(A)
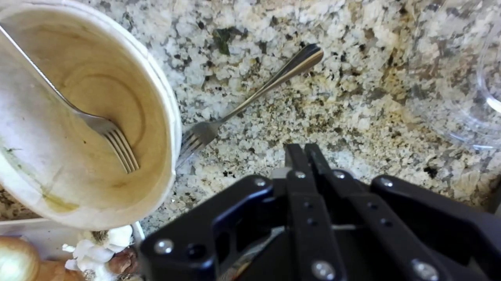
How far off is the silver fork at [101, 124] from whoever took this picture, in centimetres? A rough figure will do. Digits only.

29

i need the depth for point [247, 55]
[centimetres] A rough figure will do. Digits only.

29

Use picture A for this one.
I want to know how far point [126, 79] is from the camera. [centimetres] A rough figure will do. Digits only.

29

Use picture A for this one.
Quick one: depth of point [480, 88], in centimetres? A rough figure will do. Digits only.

30

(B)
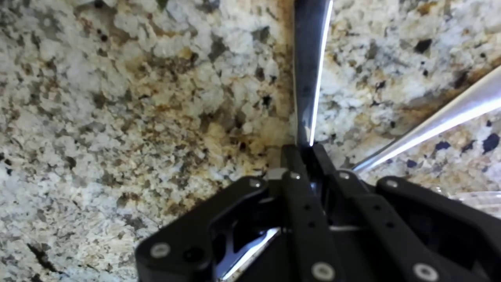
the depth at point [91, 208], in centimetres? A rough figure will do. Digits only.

19

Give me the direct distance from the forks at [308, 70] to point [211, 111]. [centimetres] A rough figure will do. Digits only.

6

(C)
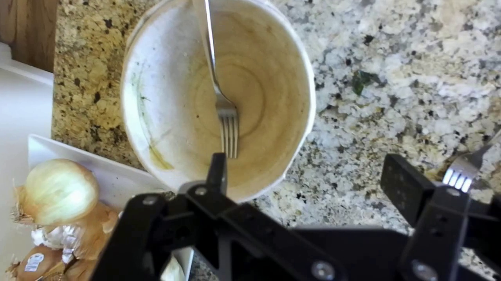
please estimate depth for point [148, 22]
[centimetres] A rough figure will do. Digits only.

28

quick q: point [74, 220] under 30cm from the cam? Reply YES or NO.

NO.

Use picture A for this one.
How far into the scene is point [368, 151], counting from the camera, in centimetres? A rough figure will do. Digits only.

33

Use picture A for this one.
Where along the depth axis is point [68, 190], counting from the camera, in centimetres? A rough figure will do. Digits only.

30

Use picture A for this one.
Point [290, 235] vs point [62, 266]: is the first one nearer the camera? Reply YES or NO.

YES.

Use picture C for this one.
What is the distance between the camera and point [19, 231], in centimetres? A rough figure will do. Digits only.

57

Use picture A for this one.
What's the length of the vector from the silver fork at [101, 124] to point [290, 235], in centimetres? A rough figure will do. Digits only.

27

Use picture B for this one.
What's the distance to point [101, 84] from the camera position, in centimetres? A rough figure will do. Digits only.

17

